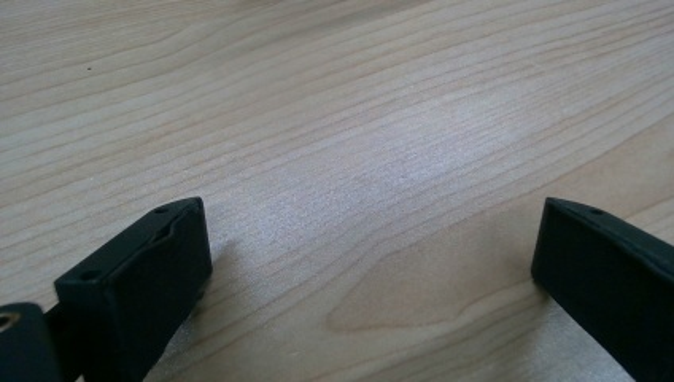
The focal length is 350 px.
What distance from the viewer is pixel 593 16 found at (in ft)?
0.481

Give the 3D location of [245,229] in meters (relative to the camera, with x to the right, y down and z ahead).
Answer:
(-0.027, 0.011, 0.103)

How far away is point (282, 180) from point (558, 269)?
7.8 cm

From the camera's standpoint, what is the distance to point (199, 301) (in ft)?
0.305

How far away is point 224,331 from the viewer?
0.090 metres

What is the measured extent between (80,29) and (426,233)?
160 millimetres

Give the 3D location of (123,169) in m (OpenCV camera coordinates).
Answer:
(-0.070, -0.007, 0.112)

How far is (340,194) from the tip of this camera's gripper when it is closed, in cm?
1.2

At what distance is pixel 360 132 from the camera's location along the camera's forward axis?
0.390 feet

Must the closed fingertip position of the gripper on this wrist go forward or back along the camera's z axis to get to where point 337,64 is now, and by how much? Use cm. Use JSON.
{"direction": "forward", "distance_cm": 2.0}

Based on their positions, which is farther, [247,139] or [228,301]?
[247,139]

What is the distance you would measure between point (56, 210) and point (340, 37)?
0.384 ft

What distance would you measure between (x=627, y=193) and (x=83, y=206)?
6.71 inches

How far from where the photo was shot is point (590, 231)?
0.225ft

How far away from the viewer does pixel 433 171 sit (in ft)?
0.367

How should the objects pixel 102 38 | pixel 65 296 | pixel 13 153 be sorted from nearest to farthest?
pixel 65 296
pixel 13 153
pixel 102 38

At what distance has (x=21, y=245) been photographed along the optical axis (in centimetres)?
10.0

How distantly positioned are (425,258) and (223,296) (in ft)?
0.188

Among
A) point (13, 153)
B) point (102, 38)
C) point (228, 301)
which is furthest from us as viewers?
point (102, 38)

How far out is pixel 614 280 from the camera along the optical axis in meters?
0.064

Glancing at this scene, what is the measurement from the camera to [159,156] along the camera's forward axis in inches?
4.50

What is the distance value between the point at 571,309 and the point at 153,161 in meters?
0.124

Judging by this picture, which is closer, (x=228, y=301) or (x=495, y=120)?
(x=228, y=301)

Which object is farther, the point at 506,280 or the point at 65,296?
the point at 506,280

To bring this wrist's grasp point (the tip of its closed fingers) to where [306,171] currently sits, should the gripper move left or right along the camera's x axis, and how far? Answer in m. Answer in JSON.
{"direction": "left", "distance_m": 0.020}

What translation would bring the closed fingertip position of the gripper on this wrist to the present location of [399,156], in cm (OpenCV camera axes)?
(1.1, -1.9, 0.1)

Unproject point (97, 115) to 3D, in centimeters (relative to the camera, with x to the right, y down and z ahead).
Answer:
(-8.5, -2.7, 12.2)
